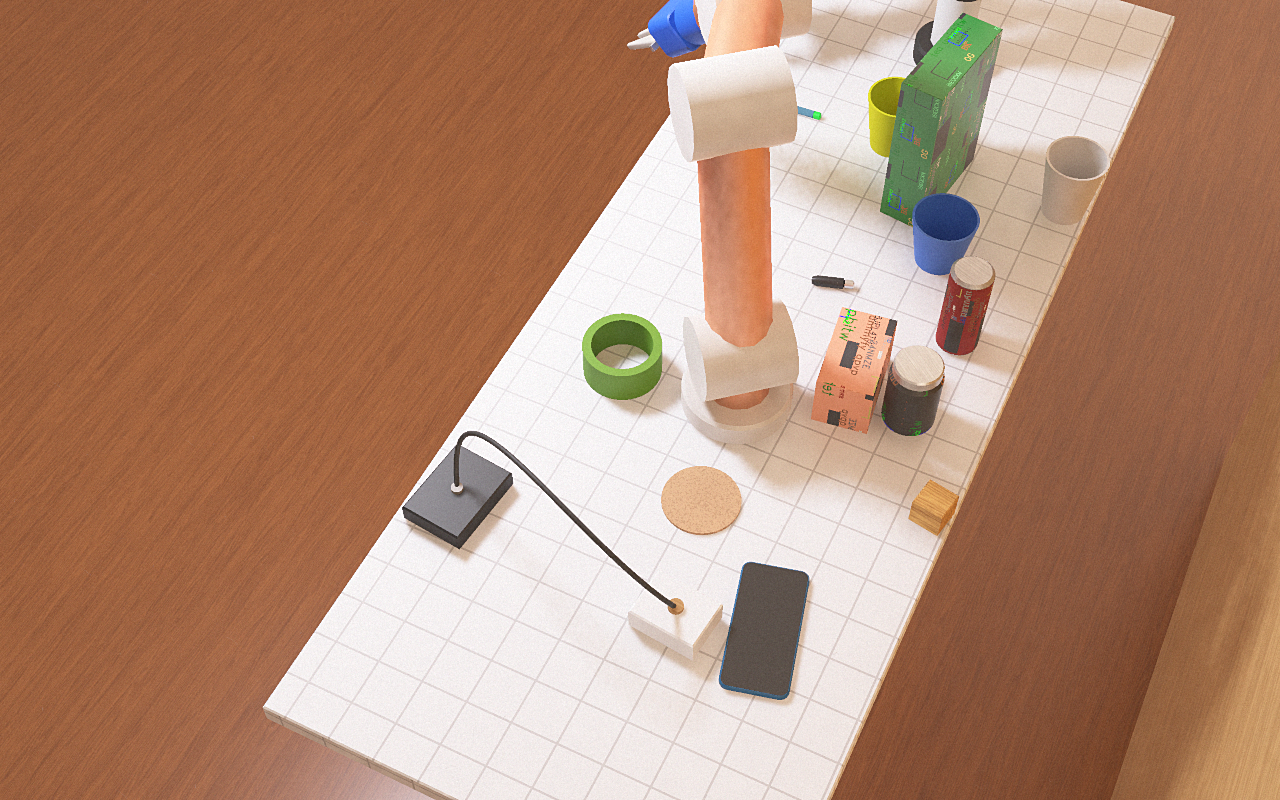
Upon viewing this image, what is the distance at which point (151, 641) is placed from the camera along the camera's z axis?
9.315ft

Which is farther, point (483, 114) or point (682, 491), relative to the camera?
point (483, 114)

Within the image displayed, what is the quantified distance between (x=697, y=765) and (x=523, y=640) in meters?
0.24

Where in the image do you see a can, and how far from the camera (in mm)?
[965, 305], 1932 mm

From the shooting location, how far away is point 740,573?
1.83m

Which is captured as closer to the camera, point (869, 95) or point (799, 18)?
point (799, 18)

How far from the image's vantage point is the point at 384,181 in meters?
3.50

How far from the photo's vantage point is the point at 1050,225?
7.036 ft

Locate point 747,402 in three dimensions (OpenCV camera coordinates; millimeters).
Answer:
(127, 3, 1912)

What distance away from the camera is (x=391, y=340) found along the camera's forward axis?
324.2cm

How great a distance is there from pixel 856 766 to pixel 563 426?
1048 millimetres

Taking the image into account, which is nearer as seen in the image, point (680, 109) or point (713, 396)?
point (680, 109)

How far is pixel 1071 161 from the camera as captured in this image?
2.13m

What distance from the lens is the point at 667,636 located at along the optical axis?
175.3 cm

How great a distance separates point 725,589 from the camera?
1816 millimetres

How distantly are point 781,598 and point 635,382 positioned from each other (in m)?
0.33

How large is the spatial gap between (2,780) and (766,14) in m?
1.84

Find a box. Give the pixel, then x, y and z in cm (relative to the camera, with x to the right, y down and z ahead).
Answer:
(853, 370), at (25.1, -3.5, 190.5)

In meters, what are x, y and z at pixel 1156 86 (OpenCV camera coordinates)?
(1.174, -0.713, 3.677)
